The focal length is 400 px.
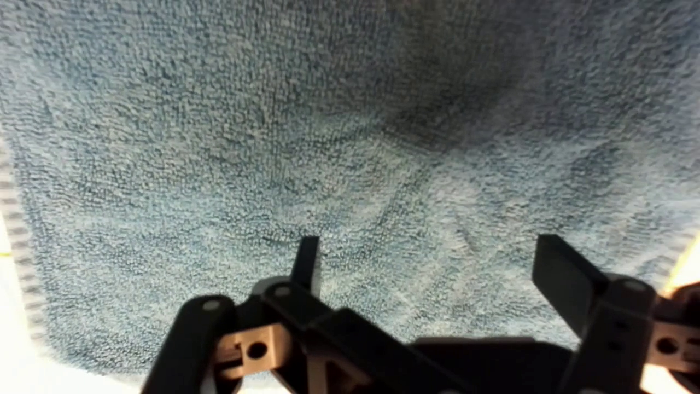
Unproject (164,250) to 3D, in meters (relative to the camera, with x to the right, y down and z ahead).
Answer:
(-0.090, 0.024, 0.192)

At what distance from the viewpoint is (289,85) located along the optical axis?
149 millimetres

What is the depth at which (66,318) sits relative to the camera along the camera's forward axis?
21.7cm

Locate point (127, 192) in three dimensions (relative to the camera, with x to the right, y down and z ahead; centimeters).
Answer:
(-9.8, -0.3, 17.5)

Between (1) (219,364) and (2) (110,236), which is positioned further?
(2) (110,236)

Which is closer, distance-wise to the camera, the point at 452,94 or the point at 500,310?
the point at 452,94

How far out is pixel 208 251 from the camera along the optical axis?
19.2 centimetres

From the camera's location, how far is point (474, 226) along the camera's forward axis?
0.601ft

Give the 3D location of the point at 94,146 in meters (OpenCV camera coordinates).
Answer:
(-0.105, -0.022, 0.164)

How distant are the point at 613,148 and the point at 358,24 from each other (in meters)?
0.113

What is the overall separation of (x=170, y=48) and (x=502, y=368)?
144 millimetres

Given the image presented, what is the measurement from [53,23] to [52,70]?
17 mm

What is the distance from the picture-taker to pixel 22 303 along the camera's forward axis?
211 mm

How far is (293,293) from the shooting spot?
0.115m

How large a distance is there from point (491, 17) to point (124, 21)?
126mm

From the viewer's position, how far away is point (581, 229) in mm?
184

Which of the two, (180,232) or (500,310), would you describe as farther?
(500,310)

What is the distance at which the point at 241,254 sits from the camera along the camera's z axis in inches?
7.57

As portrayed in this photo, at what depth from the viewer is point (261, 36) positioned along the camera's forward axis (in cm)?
14.1

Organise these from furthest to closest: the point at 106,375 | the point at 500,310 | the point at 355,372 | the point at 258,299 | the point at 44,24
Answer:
the point at 106,375
the point at 500,310
the point at 44,24
the point at 258,299
the point at 355,372

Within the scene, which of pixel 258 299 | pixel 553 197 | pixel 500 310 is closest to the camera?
pixel 258 299

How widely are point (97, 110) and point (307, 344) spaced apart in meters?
0.127

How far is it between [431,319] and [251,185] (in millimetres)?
120
